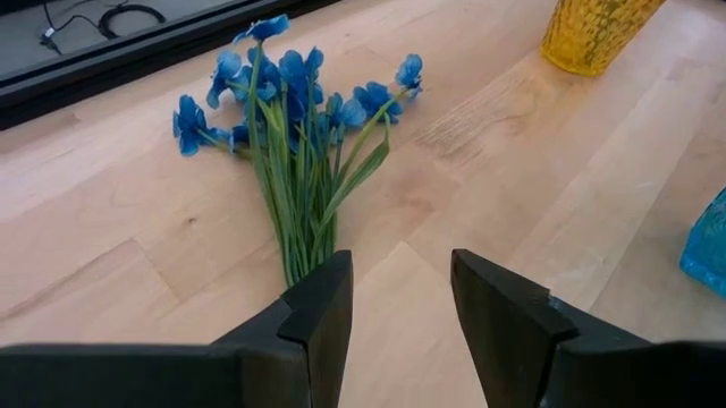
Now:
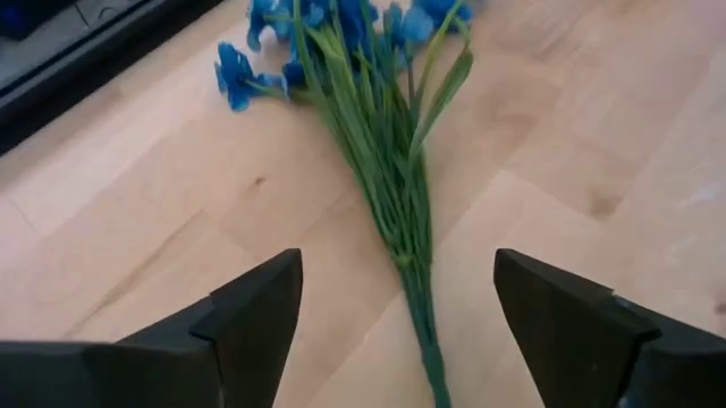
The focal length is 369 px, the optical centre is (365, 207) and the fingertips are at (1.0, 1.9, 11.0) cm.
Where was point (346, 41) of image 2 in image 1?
[289, 117]
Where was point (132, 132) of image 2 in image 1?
[79, 156]
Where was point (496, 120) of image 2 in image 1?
[403, 201]
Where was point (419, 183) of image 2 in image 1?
[327, 244]
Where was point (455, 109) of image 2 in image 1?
[372, 187]
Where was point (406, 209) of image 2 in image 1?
[312, 265]
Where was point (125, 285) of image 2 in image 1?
[35, 300]
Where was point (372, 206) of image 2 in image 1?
[284, 259]
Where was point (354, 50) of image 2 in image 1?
[296, 124]
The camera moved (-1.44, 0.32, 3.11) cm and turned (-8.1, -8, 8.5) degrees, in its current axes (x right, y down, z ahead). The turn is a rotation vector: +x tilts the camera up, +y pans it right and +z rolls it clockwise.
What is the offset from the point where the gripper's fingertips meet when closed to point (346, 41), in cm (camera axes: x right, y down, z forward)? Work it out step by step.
Match in image 1: (289, 117)
Lens distortion: small
Corrected for the turn = (289, 117) rotated by (8.1, 8, -8.5) degrees = (323, 71)
Disparity in y = 71 − 41 = 30 px
Pixels from centre = 71 − 207 = -136 px
Depth = (focal length × move down − pixels from centre × move ahead) ÷ disparity = (369 × 0.32 − (-136) × 3.11) ÷ 30 = (118.08 − (-422.96)) ÷ 30 = 541.04 ÷ 30 = 18.0 cm
Right of the camera = (x − centre x) × depth ÷ focal length = (346 − 365) × 18.0 ÷ 369 = -0.9 cm
Down from the camera = (y − centre y) × depth ÷ focal length = (41 − 207) × 18.0 ÷ 369 = -8.1 cm
From the fingertips = (right, down, depth) − fingertips = (-0.9, -8.1, 18.0) − (1.0, 1.9, 11.0) = (-1.9, -10.0, 7.0) cm
Between the fingers? no
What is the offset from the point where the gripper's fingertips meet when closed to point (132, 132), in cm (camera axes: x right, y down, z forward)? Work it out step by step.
Match in image 1: (79, 156)
Lens distortion: small, but there's too little parallax to triangulate reliably
Estimated depth ≈ 19.8 cm
Right of the camera ≈ -12.7 cm
Down from the camera ≈ -4.1 cm
From the fingertips = (right, down, depth) − fingertips = (-12.7, -4.1, 19.8) − (1.0, 1.9, 11.0) = (-13.7, -6.0, 8.8) cm
Between the fingers? no
